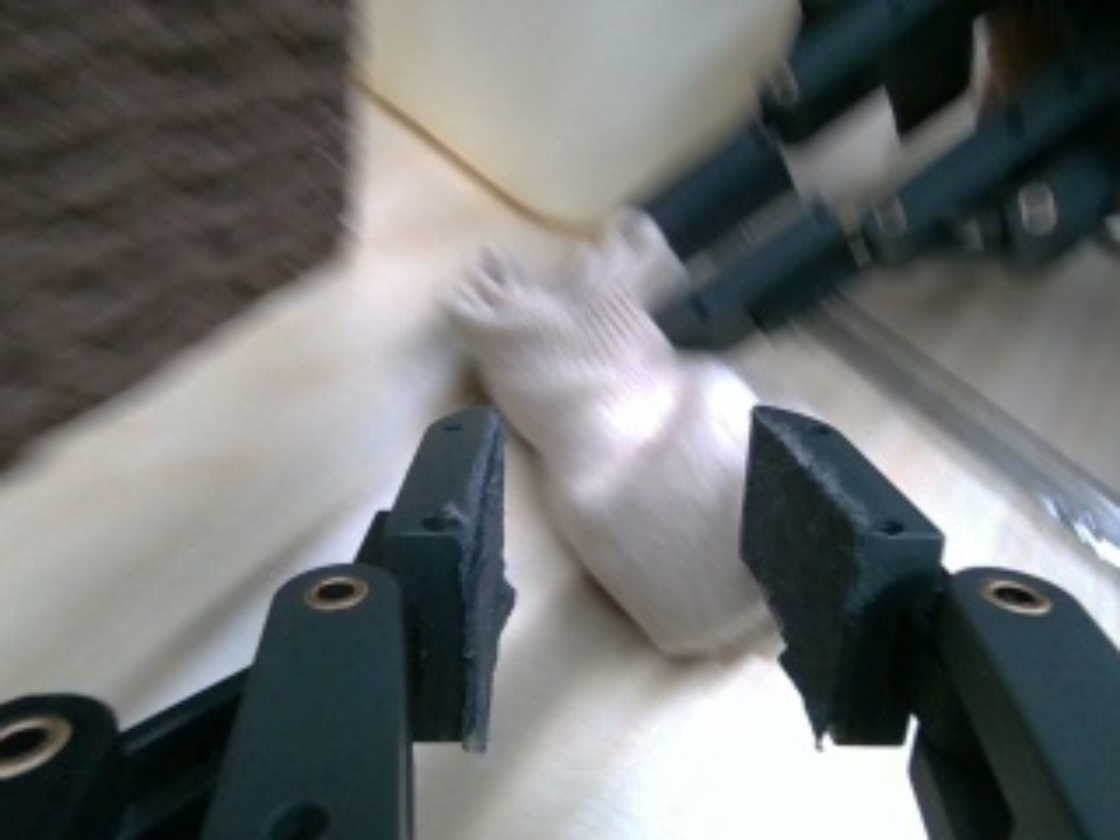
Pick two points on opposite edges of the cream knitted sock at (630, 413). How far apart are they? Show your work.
Real size ~ 7.5 cm
Opposite edges: (559, 274), (745, 639)
Apparent size = sqrt((745 - 559)**2 + (639 - 274)**2) = 410 px
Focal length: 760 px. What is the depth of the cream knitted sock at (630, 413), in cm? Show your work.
Distance = focal length * real size / apparent size = 760 * 7.5 / 410 = 13.9 cm
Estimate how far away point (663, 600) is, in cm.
13.2
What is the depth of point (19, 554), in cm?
12.5
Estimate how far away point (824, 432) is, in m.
0.09
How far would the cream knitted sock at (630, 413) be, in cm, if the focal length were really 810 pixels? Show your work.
Distance = focal length * real size / apparent size = 810 * 7.5 / 410 = 14.8 cm
